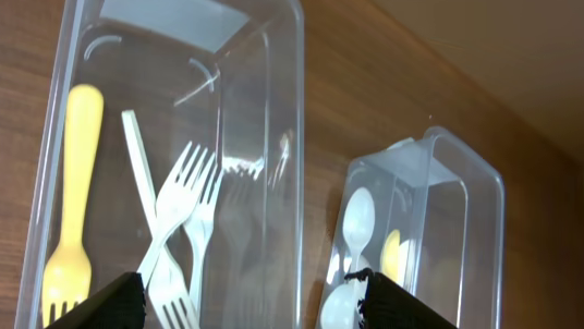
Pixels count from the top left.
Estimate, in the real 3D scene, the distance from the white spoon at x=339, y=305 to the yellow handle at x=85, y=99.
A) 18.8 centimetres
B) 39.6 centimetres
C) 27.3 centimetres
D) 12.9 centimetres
C) 27.3 centimetres
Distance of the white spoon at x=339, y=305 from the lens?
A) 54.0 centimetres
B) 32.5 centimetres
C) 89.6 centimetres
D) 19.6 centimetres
B) 32.5 centimetres
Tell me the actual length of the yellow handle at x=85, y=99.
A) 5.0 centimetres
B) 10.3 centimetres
B) 10.3 centimetres
